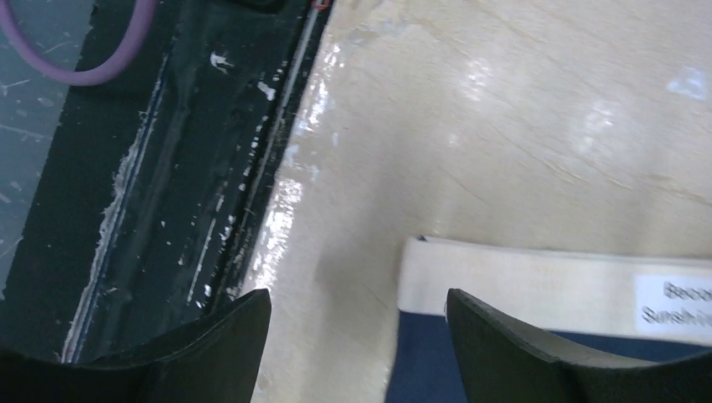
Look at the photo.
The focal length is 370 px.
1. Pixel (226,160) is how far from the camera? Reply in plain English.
In camera coordinates, pixel (226,160) has a depth of 19.6 cm.
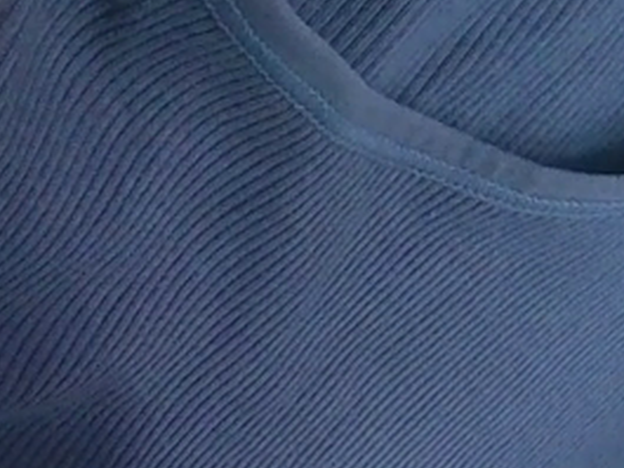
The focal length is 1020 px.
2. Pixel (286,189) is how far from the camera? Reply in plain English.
In camera coordinates, pixel (286,189) has a depth of 15.1 cm.
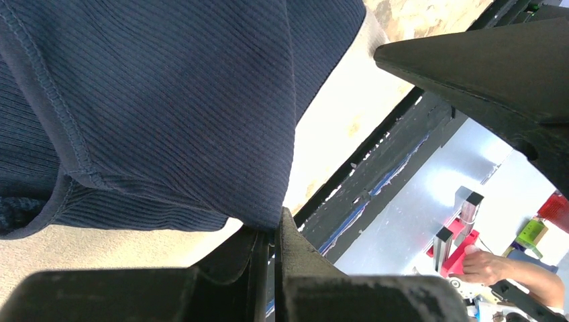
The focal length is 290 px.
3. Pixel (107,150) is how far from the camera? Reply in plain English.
In camera coordinates, pixel (107,150) has a depth of 9.3 cm.
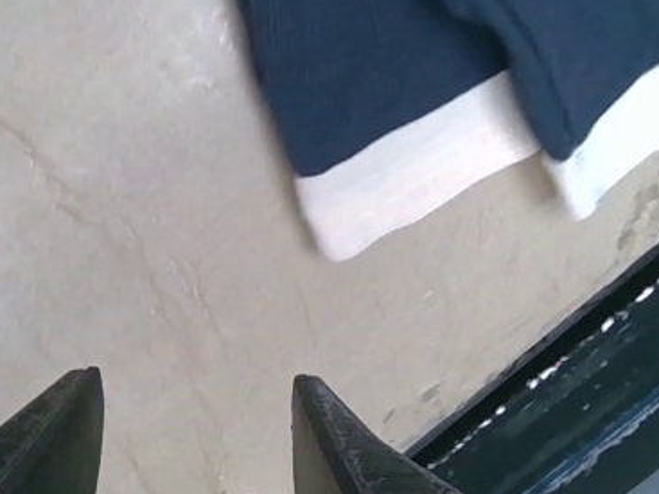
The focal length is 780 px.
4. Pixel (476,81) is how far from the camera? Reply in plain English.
In camera coordinates, pixel (476,81) has a depth of 26.2 cm.
